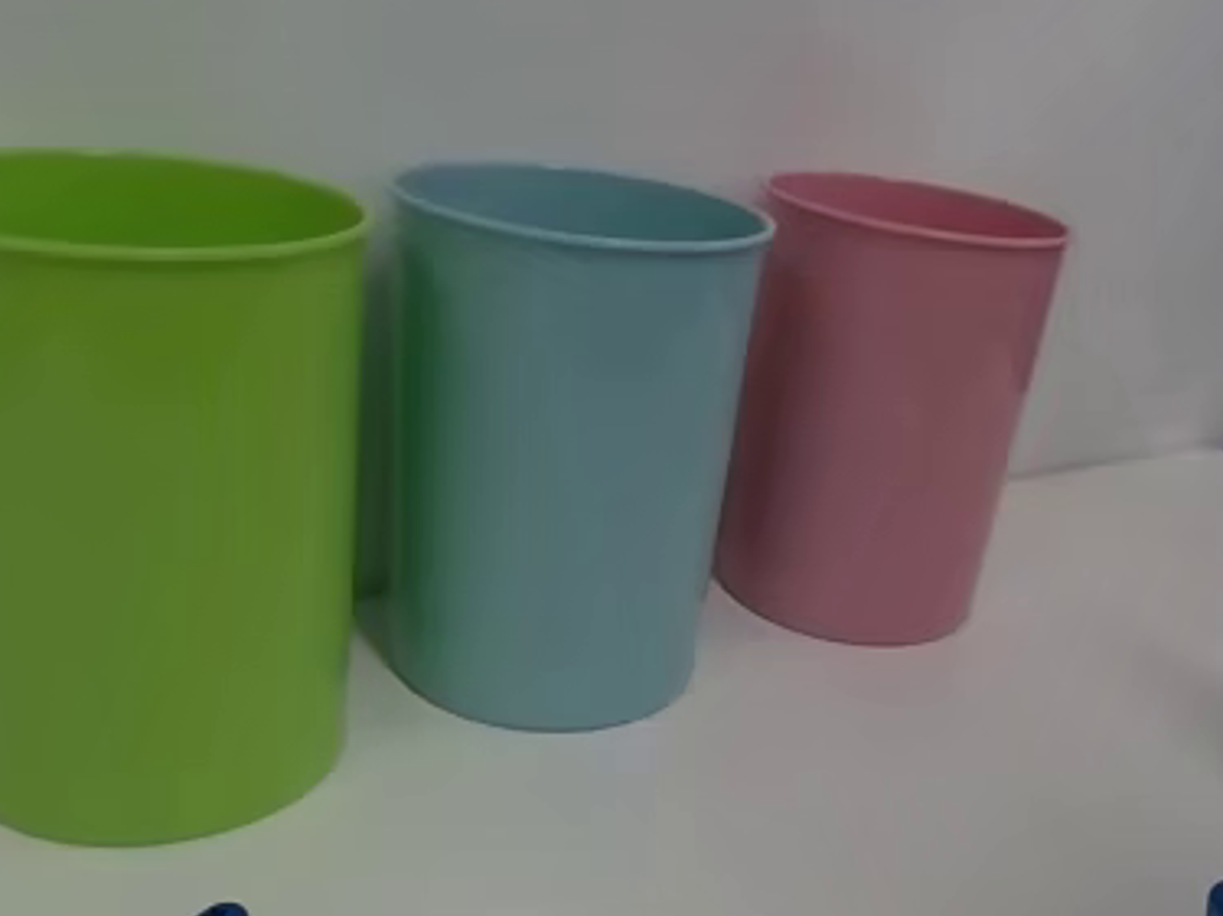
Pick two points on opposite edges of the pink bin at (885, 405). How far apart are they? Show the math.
Physical size ~ 25.0 cm
Opposite edges: (845, 640), (921, 183)
Size in the image = sqrt((921 - 845)**2 + (640 - 183)**2) = 463 px
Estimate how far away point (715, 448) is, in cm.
53.4
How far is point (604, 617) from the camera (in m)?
0.534
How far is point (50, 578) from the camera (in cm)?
40.7
